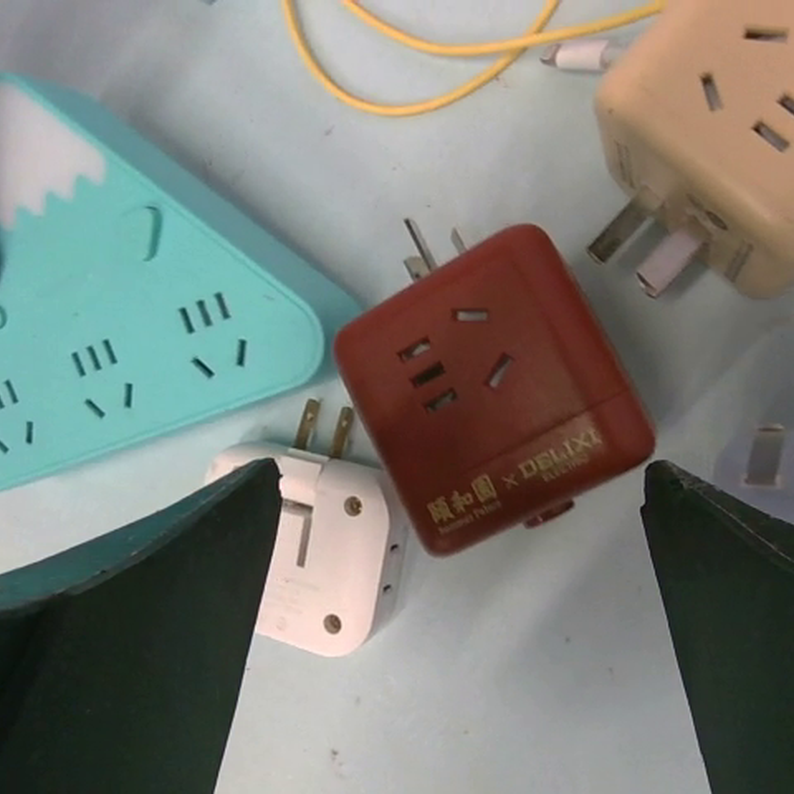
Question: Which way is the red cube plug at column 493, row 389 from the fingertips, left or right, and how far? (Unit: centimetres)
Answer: 0.7 cm right

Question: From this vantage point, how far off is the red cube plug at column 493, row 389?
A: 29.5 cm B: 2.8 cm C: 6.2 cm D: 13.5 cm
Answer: D

